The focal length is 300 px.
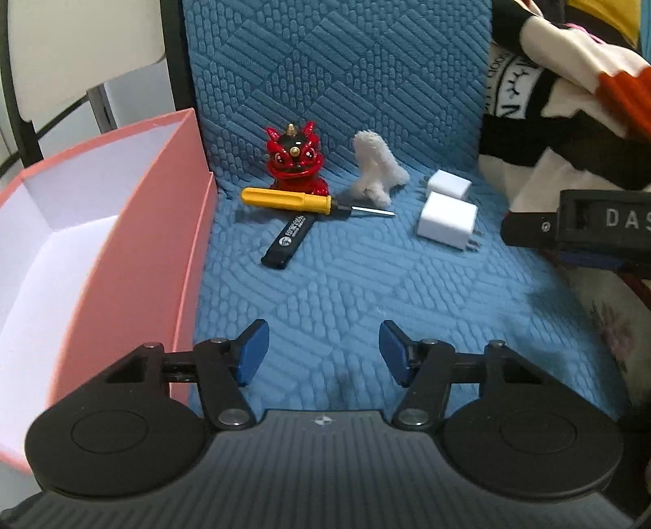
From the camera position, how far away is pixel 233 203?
0.339 m

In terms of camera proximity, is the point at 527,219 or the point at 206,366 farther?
the point at 527,219

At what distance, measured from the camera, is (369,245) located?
0.291 metres

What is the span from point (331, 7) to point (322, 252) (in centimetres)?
26.3

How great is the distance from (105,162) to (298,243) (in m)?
0.263

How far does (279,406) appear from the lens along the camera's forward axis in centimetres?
18.2

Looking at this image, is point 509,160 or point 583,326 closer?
point 583,326

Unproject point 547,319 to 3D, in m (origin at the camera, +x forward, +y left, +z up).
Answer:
(0.216, -0.191, -0.056)

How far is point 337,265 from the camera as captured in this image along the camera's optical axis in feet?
0.894

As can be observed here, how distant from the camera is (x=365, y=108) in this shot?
331 mm

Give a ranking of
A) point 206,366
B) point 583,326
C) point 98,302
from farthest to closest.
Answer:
point 583,326
point 98,302
point 206,366

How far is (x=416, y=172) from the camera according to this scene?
385 millimetres

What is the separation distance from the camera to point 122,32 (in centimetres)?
22.2

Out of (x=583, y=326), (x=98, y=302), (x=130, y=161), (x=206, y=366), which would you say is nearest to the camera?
(x=206, y=366)

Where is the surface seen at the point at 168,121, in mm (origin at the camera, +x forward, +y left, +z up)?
(280, 174, 146)

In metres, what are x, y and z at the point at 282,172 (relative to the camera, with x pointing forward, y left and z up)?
(0.301, 0.047, 0.083)

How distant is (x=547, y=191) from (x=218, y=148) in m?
0.361

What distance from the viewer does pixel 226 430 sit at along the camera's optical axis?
0.185 ft

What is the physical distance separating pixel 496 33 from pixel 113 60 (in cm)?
50.1

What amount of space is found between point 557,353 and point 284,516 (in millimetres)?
252

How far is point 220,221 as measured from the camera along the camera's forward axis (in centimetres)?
31.4

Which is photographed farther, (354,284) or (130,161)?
(130,161)

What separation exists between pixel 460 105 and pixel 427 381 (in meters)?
0.364
